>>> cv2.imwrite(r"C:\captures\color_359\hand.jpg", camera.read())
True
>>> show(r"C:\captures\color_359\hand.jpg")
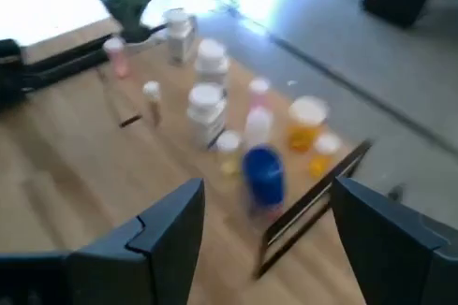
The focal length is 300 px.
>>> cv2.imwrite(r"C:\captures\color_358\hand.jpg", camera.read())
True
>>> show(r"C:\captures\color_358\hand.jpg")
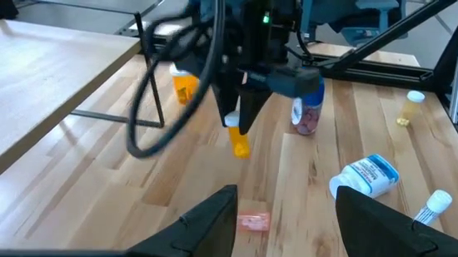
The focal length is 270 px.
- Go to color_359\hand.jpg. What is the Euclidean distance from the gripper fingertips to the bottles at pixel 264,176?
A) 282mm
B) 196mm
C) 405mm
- B) 196mm
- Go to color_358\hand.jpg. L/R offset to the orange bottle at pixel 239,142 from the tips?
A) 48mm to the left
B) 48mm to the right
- A) 48mm to the left
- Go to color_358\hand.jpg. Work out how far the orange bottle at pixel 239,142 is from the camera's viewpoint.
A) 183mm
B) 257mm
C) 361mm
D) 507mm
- C) 361mm
